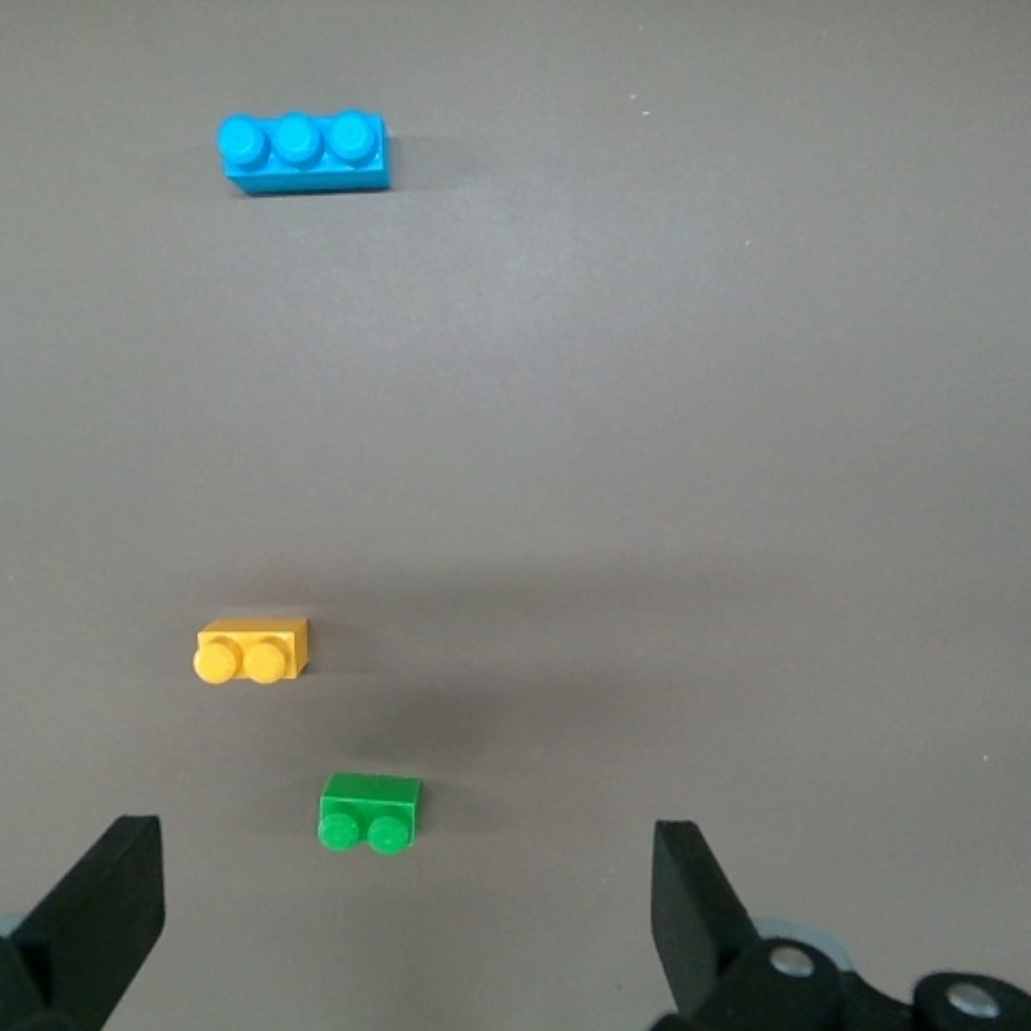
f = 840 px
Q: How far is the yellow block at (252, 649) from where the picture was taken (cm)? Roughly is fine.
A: The depth is 52 cm.
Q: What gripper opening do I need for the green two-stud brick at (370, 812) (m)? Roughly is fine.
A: Approximately 0.06 m.
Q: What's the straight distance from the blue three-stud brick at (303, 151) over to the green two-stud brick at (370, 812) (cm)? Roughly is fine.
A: roughly 41 cm
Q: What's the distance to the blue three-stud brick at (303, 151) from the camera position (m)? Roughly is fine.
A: Somewhere near 0.47 m.
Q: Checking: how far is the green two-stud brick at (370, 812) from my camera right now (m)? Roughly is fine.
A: Its depth is about 0.54 m.
